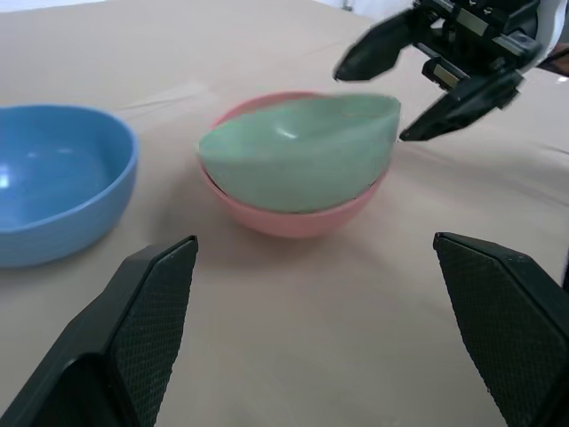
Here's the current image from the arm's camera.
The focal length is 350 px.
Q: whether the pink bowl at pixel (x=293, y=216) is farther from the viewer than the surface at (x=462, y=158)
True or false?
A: false
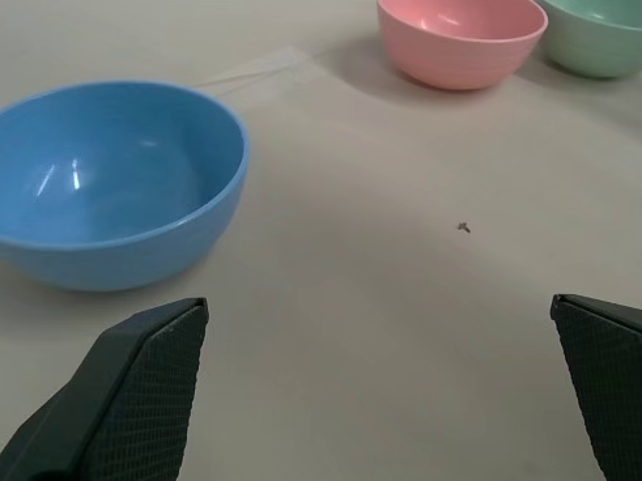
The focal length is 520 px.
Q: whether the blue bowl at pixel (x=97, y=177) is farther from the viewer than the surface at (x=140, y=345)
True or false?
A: true
